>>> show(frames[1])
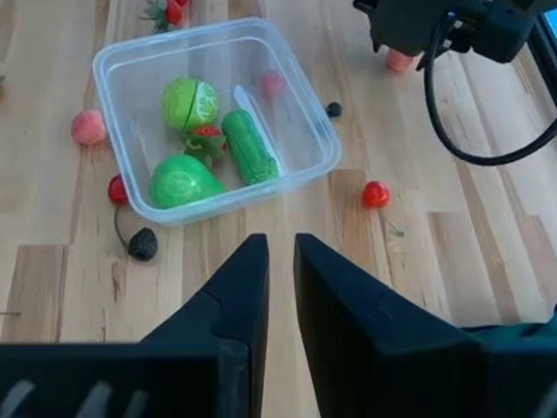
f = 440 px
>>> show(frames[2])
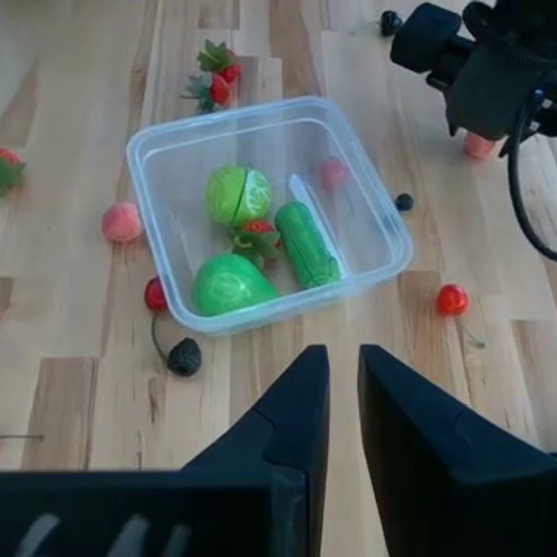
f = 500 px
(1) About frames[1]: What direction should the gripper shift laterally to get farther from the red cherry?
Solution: left
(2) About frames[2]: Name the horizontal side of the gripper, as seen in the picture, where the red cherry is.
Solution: right
